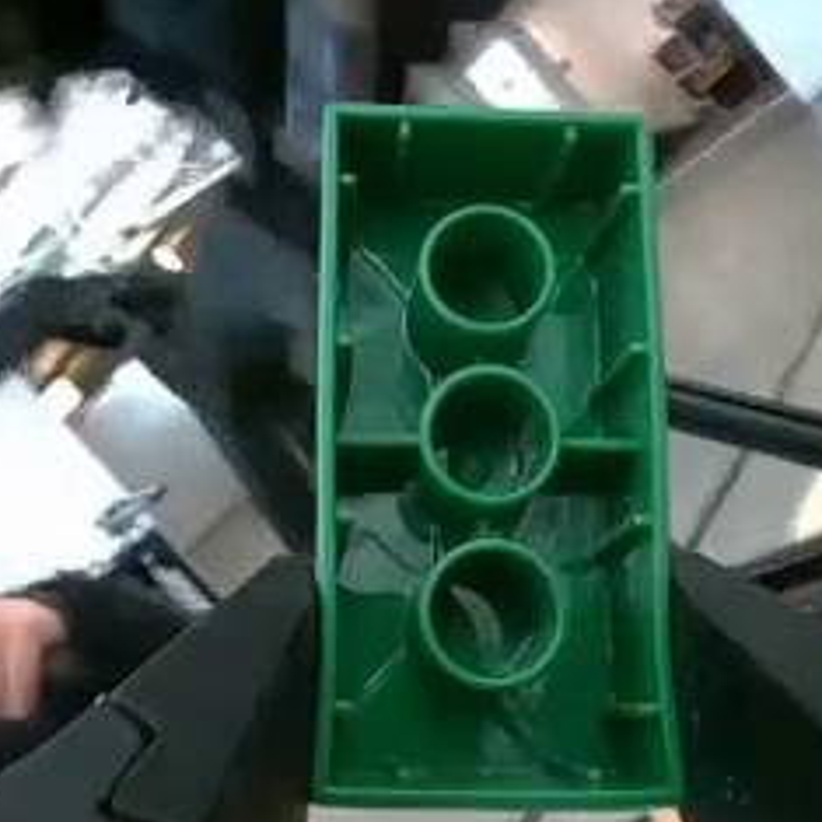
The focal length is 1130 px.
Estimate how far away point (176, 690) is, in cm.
7.5
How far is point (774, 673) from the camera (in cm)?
7.7
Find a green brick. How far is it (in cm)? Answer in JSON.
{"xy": [491, 369], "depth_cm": 10.8}
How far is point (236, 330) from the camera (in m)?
0.196
